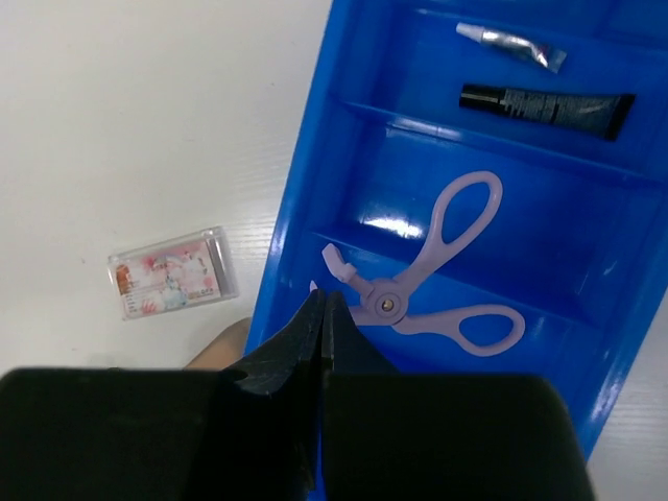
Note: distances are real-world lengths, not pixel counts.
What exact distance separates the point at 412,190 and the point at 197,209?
0.614 feet

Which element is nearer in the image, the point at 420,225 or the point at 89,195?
the point at 420,225

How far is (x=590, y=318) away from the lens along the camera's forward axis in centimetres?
23.7

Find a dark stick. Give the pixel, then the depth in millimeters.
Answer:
[548,102], 249 millimeters

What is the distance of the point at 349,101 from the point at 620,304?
184 mm

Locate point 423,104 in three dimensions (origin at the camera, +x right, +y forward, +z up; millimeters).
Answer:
(56, 287, 100)

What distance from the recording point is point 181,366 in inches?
15.00

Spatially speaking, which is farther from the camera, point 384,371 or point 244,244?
point 244,244

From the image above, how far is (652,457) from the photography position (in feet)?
0.89

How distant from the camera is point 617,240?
245 millimetres

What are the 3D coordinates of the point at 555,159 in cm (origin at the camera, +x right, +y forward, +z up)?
(12.0, 22.9, 5.0)

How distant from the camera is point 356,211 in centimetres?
31.0

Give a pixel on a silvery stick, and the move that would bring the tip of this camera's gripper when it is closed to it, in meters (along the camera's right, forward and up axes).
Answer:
(511,44), offset (0.113, 0.108, 0.148)

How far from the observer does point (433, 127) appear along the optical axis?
0.793 feet

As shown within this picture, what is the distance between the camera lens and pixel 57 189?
15.80 inches

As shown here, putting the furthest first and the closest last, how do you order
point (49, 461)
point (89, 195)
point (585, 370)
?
point (89, 195) → point (585, 370) → point (49, 461)

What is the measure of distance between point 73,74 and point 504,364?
0.45 metres

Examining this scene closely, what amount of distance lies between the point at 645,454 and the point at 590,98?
238mm

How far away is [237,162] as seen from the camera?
34.0 centimetres
